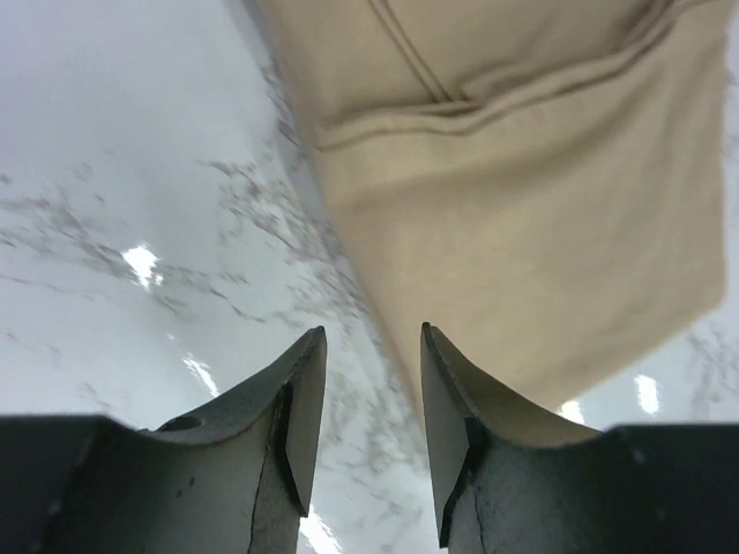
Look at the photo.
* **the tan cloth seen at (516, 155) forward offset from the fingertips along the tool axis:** 105 mm.
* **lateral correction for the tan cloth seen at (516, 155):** Right.
